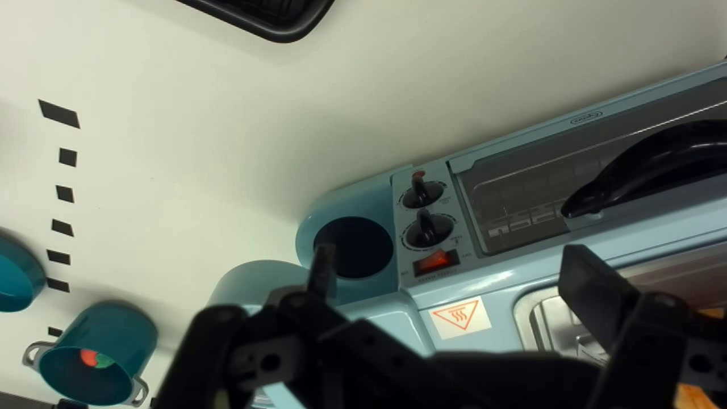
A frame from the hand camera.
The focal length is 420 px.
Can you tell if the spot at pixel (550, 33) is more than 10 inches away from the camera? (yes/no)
yes
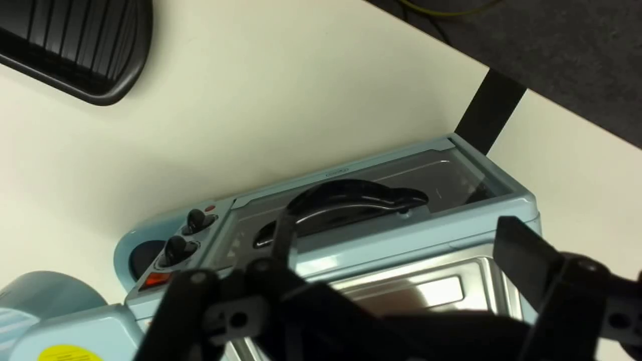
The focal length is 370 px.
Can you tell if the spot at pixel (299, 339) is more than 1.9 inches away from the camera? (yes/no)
yes
